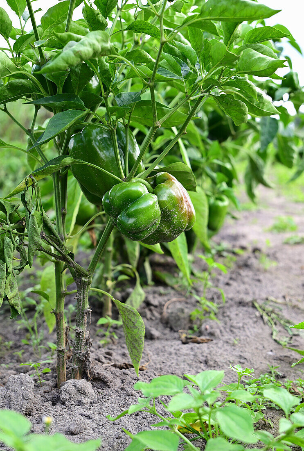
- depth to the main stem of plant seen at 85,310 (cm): 63.2
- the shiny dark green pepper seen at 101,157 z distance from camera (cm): 61.7
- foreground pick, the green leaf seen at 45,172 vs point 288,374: green leaf seen at 45,172
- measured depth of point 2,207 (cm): 55.6
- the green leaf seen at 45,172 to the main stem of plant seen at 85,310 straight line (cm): 17.3
